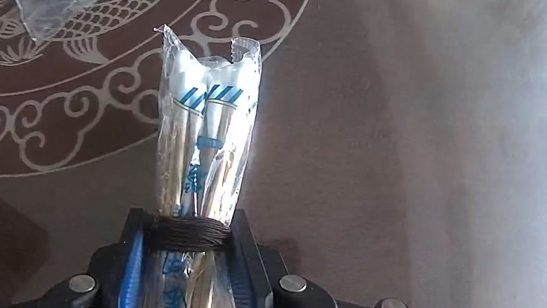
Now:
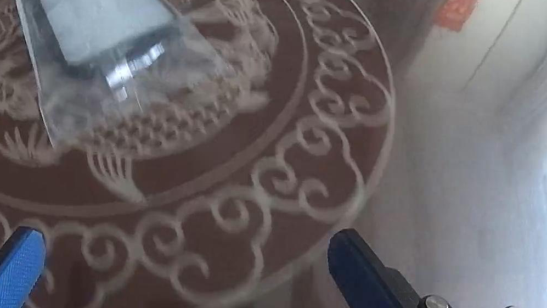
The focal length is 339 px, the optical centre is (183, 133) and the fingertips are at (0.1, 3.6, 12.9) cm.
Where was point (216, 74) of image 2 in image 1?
out of view
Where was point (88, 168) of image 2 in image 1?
[64, 51]
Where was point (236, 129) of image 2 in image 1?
out of view
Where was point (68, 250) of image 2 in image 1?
[54, 112]
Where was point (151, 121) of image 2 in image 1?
[108, 9]
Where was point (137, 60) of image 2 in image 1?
out of view
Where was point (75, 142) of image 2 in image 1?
[53, 37]
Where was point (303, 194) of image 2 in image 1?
[235, 29]
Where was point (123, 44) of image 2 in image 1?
out of view
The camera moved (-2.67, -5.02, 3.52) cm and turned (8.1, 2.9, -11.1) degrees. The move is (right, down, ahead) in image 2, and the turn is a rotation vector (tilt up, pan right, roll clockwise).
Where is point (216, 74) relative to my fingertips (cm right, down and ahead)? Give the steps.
In image 1: out of view, so can't triangulate
Estimated depth: about 17.7 cm
Right of the camera = (x - centre x) * depth / focal length = (216 - 183) * 17.7 / 339 = 1.7 cm
Down from the camera = (y - centre y) * depth / focal length = (74 - 133) * 17.7 / 339 = -3.1 cm
Offset = (right, down, depth) - fingertips = (1.7, -3.1, 17.7) - (0.1, 3.6, 12.9) = (1.6, -6.7, 4.8) cm
Between the fingers? no
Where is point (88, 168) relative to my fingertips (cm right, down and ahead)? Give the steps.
In image 1: (64, 51)
Lens distortion: too large to triangulate
Estimated depth: about 15.1 cm
Right of the camera: about -4.4 cm
Down from the camera: about 1.6 cm
Offset = (right, down, depth) - fingertips = (-4.4, 1.6, 15.1) - (0.1, 3.6, 12.9) = (-4.5, -2.0, 2.2) cm
Between the fingers? no
